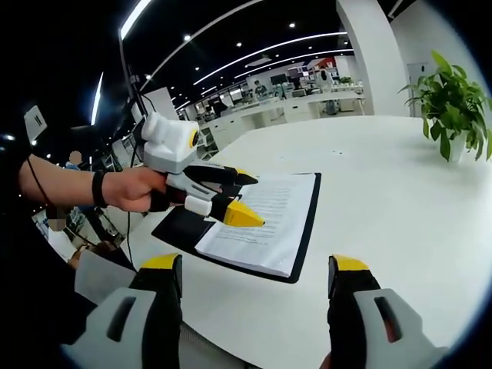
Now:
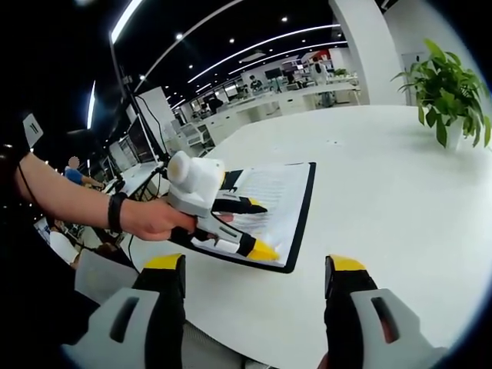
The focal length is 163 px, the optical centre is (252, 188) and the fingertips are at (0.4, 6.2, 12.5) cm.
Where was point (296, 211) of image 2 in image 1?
[301, 221]
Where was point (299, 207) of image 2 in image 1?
[304, 217]
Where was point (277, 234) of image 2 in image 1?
[282, 243]
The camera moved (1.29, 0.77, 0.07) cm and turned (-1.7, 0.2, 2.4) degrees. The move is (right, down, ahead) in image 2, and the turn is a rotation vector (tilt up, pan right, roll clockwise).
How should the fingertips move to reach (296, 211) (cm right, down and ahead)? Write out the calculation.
In image 1: (301, 221)
Lens distortion: small
With the camera's turn undone = (301, 221) rotated by (1.7, -0.2, -2.4) degrees = (301, 214)
Shift in x = 301 − 296 = 5 px, too small to triangulate
Depth ≈ 31.0 cm
Right of the camera ≈ 8.6 cm
Down from the camera ≈ 4.5 cm
Offset = (right, down, depth) − fingertips = (8.6, 4.5, 31.0) − (0.4, 6.2, 12.5) = (8.2, -1.7, 18.5) cm
Would closing now pinch that exact spot? no
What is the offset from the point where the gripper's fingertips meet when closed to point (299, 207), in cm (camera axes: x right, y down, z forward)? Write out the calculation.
In image 1: (304, 217)
Lens distortion: small
With the camera's turn undone = (304, 217) rotated by (1.7, -0.2, -2.4) degrees = (304, 210)
Shift in x = 304 − 299 = 5 px, too small to triangulate
Depth ≈ 31.5 cm
Right of the camera ≈ 9.4 cm
Down from the camera ≈ 3.8 cm
Offset = (right, down, depth) − fingertips = (9.4, 3.8, 31.5) − (0.4, 6.2, 12.5) = (9.0, -2.4, 19.0) cm
Would closing now pinch that exact spot? no
